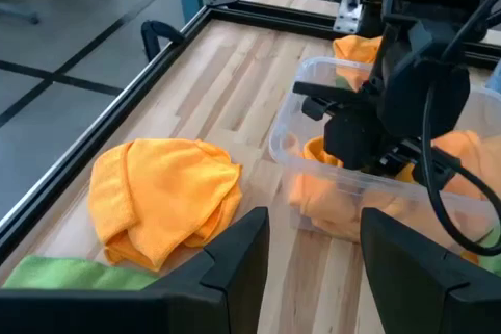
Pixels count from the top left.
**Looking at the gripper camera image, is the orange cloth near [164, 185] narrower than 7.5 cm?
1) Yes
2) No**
2)

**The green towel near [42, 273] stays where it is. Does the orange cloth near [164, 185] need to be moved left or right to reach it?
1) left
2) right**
1)

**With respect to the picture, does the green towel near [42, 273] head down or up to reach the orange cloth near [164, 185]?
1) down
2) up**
2)

